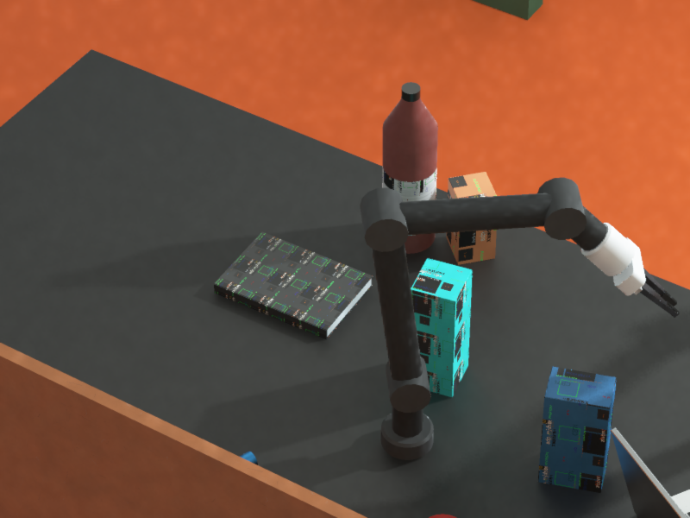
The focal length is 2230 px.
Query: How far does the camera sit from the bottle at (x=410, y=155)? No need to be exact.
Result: Along the camera's viewing axis, the bottle at (x=410, y=155) is 12 ft out.
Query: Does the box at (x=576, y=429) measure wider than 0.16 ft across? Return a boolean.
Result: True
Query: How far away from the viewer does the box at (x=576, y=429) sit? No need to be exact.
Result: The range from the camera to the box at (x=576, y=429) is 11 ft.
